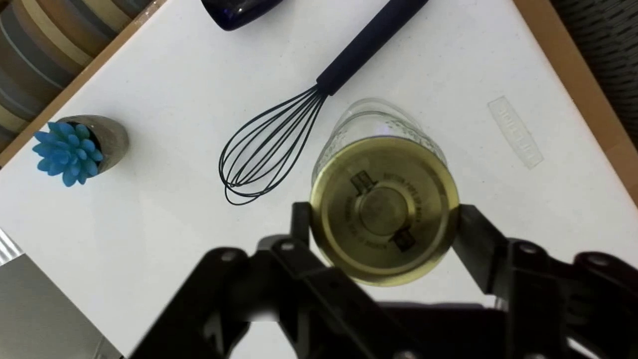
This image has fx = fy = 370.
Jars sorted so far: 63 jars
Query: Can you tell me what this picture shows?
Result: A dark gripper holds a clear container with a gold-coloured lid above a white table, with a few other items lying around.
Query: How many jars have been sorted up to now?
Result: 63 jars
Query: Please estimate how far the lid at (384, 211) lies from the point at (203, 285). Answer in a sentence.
Result: The lid at (384, 211) and the point at (203, 285) are 83 mm apart.
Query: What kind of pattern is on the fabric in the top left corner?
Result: It has stripes in brown, tan and grey tones.
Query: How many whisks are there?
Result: Just one
